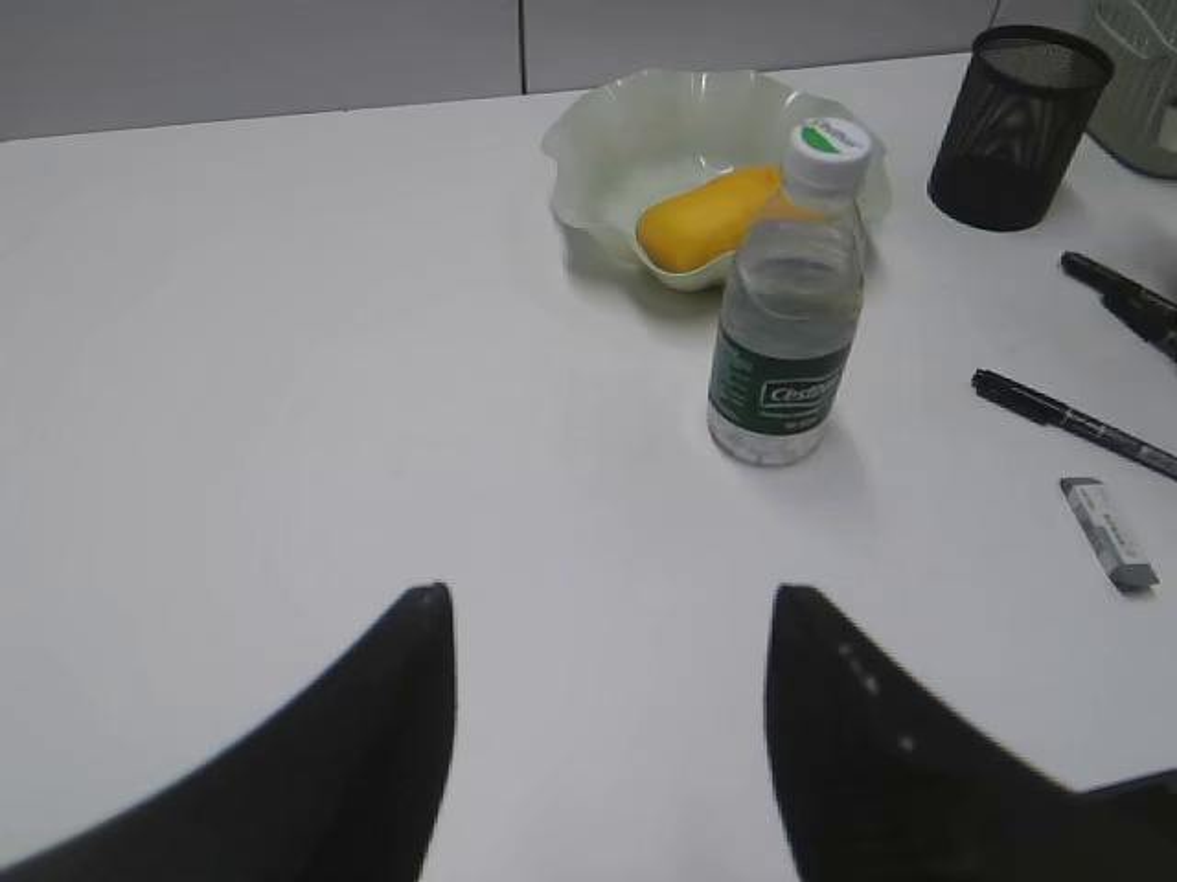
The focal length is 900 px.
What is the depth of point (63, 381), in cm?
48.2
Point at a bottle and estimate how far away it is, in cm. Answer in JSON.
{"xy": [788, 313], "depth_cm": 38.0}
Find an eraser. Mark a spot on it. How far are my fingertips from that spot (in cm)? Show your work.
Where the fingertips would meet: pixel (605, 646), depth ≈ 12.0 cm
Eraser: pixel (1109, 535), depth ≈ 41.3 cm
Forward = object depth - fingertip depth = 41.3 - 12.0 = 29.3 cm
Right of the fingertips ≈ 23.4 cm
Down from the fingertips ≈ 2.6 cm
Total distance = √(forward² + right² + down²) = √(29.3² + 23.4² + 2.6²) = 37.6 cm
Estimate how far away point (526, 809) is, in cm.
33.5
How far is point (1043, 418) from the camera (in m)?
0.472
